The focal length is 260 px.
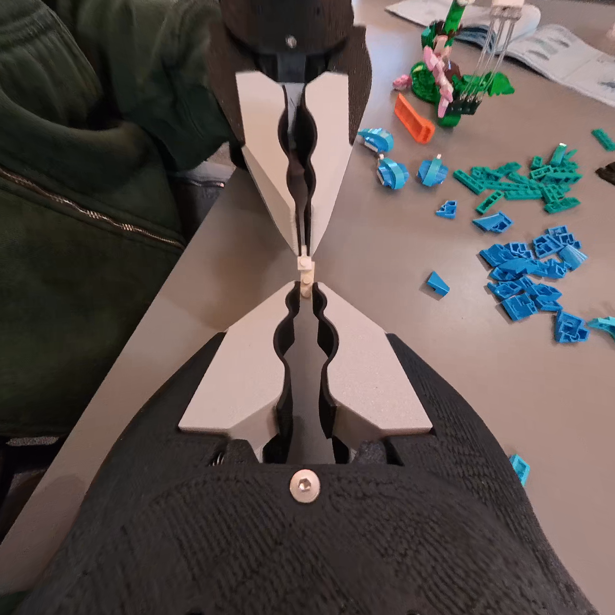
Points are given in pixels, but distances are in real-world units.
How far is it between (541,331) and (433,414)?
17.3 centimetres

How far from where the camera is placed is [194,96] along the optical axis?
8.97 inches

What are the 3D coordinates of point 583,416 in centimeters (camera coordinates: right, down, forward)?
(16.7, 6.6, 15.6)

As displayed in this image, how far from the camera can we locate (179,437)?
6.3cm

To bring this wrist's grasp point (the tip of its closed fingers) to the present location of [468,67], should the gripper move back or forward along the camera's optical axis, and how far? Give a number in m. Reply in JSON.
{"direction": "forward", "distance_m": 0.188}

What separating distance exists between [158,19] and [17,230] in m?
0.20

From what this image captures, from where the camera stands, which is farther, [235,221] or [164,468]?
[235,221]

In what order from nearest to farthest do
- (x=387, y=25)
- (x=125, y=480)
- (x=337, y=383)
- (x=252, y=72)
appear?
(x=125, y=480) < (x=337, y=383) < (x=252, y=72) < (x=387, y=25)

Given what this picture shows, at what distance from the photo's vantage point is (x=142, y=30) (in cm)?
21.1

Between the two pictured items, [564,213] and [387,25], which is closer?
[564,213]

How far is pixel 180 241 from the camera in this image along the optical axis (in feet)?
0.92

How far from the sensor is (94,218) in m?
0.20

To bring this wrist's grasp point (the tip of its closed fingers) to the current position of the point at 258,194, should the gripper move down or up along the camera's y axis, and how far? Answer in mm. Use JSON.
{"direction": "up", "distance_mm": 89}

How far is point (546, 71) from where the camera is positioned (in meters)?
0.33

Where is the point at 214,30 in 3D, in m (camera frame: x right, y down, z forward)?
(-0.051, -0.150, 0.140)

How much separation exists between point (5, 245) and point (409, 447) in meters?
0.23

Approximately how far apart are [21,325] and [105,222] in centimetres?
9.6

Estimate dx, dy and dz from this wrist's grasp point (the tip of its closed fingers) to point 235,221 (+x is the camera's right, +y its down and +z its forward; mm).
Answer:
(-61, -60, 68)

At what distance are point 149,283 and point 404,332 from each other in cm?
22.6

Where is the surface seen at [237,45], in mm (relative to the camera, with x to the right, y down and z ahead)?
(-38, -143, 140)

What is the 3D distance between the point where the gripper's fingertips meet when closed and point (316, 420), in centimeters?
8.1

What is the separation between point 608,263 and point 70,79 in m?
0.44

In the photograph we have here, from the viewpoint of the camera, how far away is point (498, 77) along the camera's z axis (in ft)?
0.78

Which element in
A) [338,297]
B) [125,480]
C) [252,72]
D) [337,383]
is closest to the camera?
[125,480]

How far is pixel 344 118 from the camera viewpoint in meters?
0.14

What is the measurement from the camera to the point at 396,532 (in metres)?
0.04

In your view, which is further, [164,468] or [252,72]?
[252,72]
